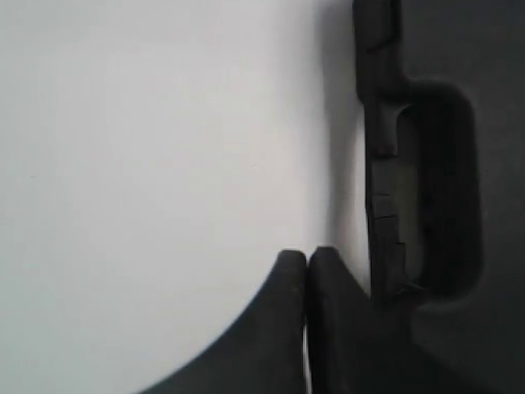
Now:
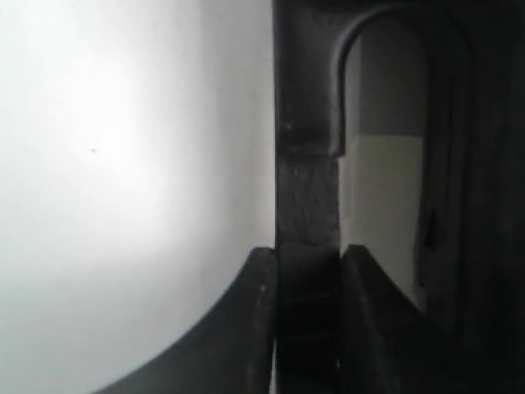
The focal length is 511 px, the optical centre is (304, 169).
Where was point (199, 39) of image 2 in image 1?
[294, 122]
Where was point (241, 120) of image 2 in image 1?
[309, 156]
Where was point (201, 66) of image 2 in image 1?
[294, 133]
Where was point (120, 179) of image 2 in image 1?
[256, 180]
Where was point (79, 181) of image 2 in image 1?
[238, 180]
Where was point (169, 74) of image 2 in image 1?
[280, 136]
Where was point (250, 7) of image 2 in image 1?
[315, 111]
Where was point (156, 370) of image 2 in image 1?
on the gripper
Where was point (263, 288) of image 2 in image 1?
on the gripper
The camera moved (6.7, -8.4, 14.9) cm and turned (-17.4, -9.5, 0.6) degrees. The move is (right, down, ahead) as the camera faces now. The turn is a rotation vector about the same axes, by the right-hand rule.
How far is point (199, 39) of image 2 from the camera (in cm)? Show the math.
Match in image 1: (294, 122)
Lens distortion: small
Corrected for the turn = (294, 122) rotated by (17.4, 9.5, -0.6) degrees = (381, -47)
Parallax in x = 381 − 199 = 182 px
Pixels from centre = 381 − 304 = 77 px
Depth = (focal length × move right − pixels from centre × move ahead) ÷ parallax = (511 × 6.7 − 77 × 14.9) ÷ 182 = (3423.7 − 1147.3) ÷ 182 = 2276.4 ÷ 182 = 12.5 cm
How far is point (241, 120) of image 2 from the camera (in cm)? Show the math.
Match in image 1: (309, 156)
Lens distortion: small
Corrected for the turn = (309, 156) rotated by (17.4, 9.5, -0.6) degrees = (397, -8)
Parallax in x = 397 − 241 = 156 px
Pixels from centre = 397 − 304 = 93 px
Depth = (focal length × move right − pixels from centre × move ahead) ÷ parallax = (511 × 6.7 − 93 × 14.9) ÷ 156 = (3423.7 − 1385.7) ÷ 156 = 2038 ÷ 156 = 13.1 cm
